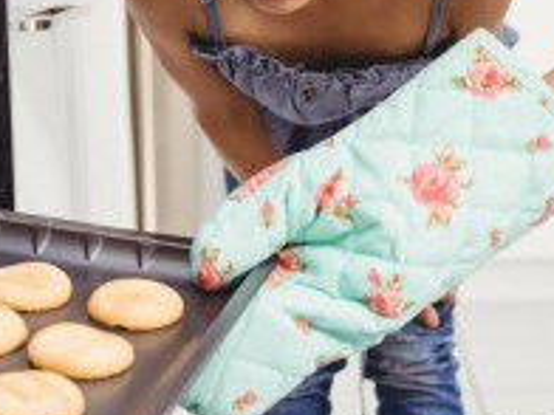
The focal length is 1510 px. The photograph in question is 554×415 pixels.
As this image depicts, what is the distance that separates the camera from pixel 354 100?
4.90 feet

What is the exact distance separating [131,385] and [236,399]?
4.9 inches

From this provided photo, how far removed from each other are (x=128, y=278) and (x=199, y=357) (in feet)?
0.65

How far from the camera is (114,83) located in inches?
88.5

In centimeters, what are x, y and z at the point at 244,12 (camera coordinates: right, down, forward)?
(-3, -20, 155)

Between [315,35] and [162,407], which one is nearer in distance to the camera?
[162,407]

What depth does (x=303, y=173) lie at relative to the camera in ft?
3.09

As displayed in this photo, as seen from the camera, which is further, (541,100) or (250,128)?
(250,128)

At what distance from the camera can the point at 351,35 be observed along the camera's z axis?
5.11 feet

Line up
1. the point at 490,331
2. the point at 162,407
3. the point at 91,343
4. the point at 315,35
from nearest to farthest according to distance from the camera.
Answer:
the point at 162,407 → the point at 91,343 → the point at 315,35 → the point at 490,331

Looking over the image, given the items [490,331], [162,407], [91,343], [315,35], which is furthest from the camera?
[490,331]

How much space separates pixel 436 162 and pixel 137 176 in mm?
1953

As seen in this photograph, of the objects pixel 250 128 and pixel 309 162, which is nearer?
pixel 309 162

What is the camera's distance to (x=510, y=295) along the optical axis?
3240mm

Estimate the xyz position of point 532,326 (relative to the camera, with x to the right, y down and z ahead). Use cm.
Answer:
(51, 24, 307)

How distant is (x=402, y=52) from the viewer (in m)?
1.55

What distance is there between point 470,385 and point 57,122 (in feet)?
4.33

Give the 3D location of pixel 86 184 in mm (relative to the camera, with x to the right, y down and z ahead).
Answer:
(-232, -27, 1826)

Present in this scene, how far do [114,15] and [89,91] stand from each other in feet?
0.95

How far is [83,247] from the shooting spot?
990 millimetres

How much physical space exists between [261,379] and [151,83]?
2100 millimetres

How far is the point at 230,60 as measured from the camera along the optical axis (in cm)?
153

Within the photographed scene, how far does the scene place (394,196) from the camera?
0.93 m
